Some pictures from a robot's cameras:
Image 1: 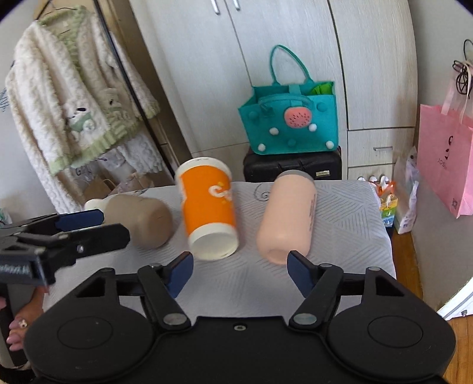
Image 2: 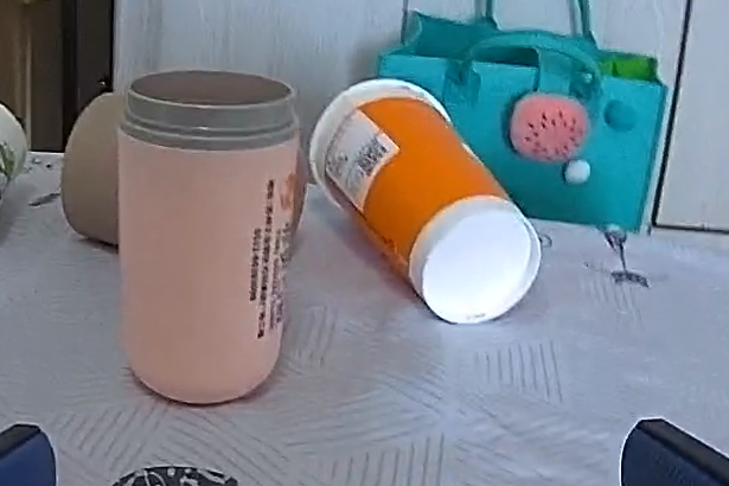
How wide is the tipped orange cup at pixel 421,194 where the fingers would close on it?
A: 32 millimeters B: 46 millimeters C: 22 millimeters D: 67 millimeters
D
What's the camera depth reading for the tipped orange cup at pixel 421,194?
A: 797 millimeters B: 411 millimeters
B
